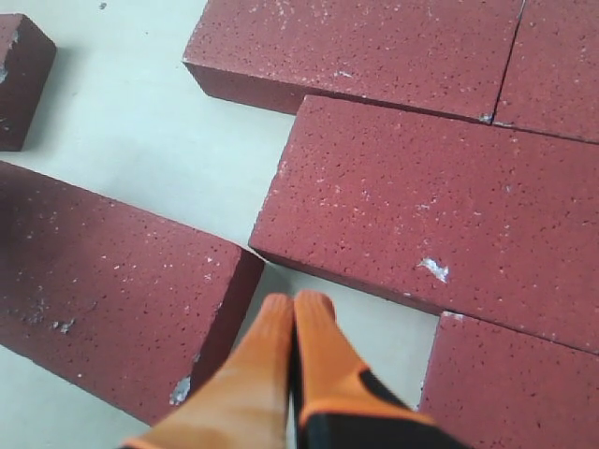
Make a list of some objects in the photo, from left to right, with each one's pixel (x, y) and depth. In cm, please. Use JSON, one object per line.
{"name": "red brick", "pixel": [121, 302], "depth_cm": 30.5}
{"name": "red brick", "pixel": [428, 213], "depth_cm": 28.2}
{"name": "red brick", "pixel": [448, 58], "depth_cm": 31.2}
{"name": "red brick", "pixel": [489, 385], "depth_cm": 24.3}
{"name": "red brick", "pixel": [552, 78], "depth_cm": 29.1}

